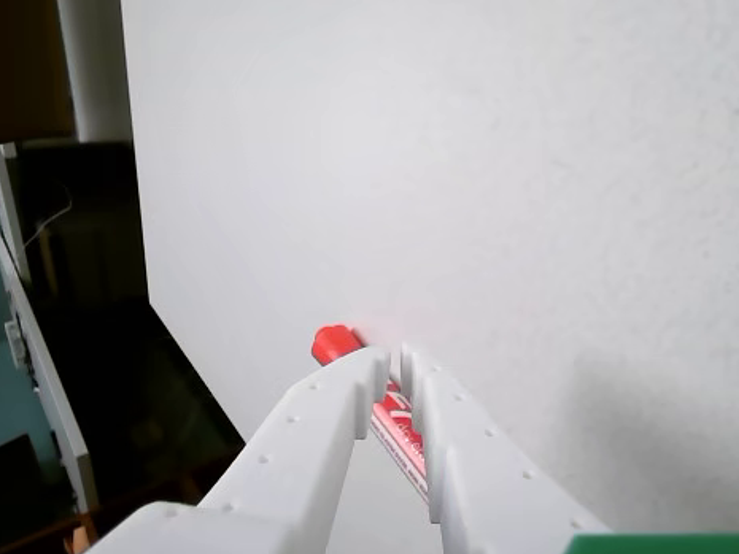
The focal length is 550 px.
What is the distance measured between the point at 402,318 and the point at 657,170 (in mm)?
88

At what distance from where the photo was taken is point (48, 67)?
2.669 feet

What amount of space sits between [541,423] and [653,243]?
0.055 metres

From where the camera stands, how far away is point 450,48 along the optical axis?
13.0 centimetres

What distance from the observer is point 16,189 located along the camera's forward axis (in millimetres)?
4110

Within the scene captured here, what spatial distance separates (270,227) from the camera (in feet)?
0.750

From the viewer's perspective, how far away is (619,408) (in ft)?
0.386

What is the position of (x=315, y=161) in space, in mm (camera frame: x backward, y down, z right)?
(-188, -39, -18)

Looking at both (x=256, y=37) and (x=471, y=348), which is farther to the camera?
(x=256, y=37)

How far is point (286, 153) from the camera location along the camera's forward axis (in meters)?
0.203

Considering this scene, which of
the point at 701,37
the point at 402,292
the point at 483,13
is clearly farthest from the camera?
the point at 402,292

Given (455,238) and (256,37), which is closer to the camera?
(455,238)

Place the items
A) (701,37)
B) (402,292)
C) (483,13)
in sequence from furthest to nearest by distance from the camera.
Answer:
(402,292)
(483,13)
(701,37)

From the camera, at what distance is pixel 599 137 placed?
106 mm

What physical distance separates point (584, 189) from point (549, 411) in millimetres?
54

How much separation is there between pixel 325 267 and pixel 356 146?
5.0cm

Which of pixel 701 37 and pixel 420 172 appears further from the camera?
pixel 420 172

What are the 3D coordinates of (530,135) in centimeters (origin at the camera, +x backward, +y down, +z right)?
(-11.9, -3.0, 3.4)

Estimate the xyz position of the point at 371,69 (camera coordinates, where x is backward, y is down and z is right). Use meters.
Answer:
(-0.154, -0.058, 0.000)

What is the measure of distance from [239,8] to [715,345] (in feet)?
0.615

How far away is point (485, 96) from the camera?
126 millimetres

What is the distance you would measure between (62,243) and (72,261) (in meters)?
0.151

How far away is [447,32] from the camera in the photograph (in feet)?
0.425
